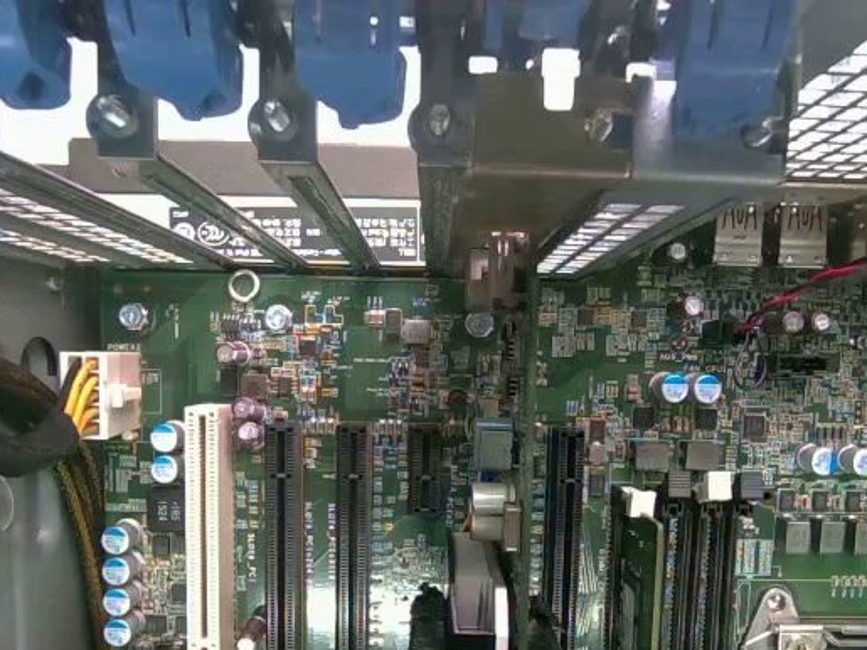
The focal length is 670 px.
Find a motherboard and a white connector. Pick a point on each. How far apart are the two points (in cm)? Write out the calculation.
Motherboard: pixel (758, 514), depth ≈ 20.0 cm
White connector: pixel (118, 404), depth ≈ 17.6 cm
Offset across the image ≈ 18.5 cm
Depth offset = 20.0 - 17.6 = 2.4 cm
Total distance = sqrt(offset across the image^2 + depth offset^2) = sqrt(18.5^2 + 2.4^2) = 18.7 cm
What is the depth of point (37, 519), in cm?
17.5
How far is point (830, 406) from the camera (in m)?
0.197
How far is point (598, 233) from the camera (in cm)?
12.3
